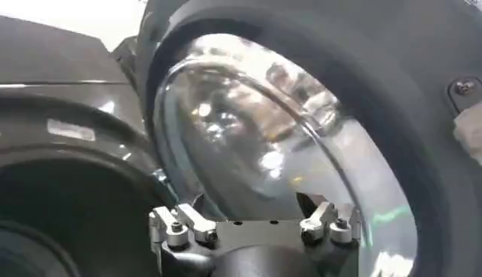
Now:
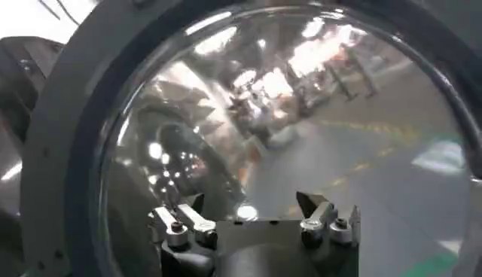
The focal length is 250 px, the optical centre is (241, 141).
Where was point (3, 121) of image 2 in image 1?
[133, 94]
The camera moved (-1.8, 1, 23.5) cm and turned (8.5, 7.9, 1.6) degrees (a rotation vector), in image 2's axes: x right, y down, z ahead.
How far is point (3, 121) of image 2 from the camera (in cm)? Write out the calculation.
Match in image 1: (133, 94)
Lens distortion: small
With the camera's turn undone = (133, 94) rotated by (-8.5, -7.9, -1.6) degrees = (91, 133)
Shift in x = 91 − 3 = 88 px
Pixels from centre = 91 − 241 = -150 px
Depth = (focal length × move right − pixels from centre × move ahead) ÷ shift = (250 × (-1.8) − (-150) × 23.5) ÷ 88 = (-450 − (-3525)) ÷ 88 = 3075 ÷ 88 = 34.9 cm
